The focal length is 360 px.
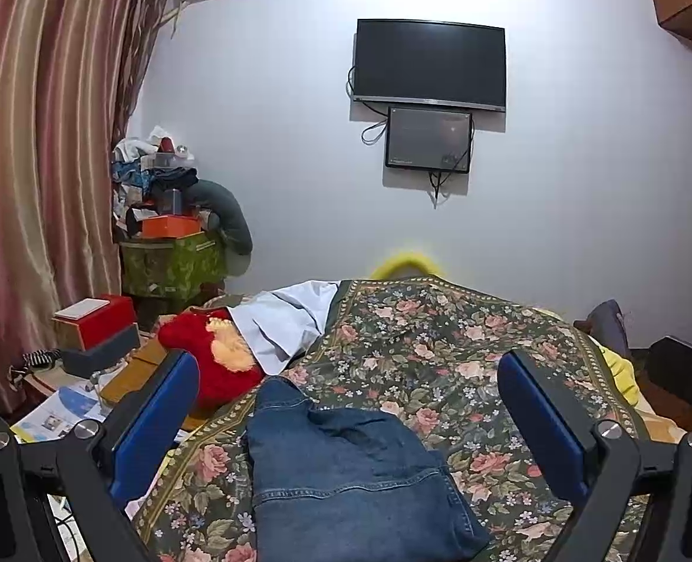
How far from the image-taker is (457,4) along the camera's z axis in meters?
1.394

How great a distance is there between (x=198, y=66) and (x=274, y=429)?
2.102 metres

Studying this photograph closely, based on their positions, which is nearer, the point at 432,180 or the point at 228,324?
the point at 228,324

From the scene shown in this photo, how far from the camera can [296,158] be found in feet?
5.898

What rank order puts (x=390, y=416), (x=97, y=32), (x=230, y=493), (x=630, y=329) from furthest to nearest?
(x=630, y=329)
(x=97, y=32)
(x=390, y=416)
(x=230, y=493)

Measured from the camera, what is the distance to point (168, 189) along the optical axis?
1.558 metres

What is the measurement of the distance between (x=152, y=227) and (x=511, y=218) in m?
1.745

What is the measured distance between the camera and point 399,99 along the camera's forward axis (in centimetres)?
155.9

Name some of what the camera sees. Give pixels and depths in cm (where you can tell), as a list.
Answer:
- red plush toy [203,357]
- denim garment [348,483]: 39.9 cm
- floral bedspread [465,360]: 74.8 cm

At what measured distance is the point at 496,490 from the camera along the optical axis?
427mm

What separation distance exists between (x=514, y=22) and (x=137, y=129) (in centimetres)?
231.9

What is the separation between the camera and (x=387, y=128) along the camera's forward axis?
1.607 metres

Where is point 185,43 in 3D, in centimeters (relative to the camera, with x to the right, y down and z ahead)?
(-100.5, -144.1, 171.8)

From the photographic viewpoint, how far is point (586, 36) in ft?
4.221

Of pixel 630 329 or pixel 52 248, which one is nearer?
pixel 52 248

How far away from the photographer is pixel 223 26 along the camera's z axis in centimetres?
165.6

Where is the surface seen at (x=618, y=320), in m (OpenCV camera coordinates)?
(1.446, 0.249, 1.518)

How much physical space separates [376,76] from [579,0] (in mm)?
1323
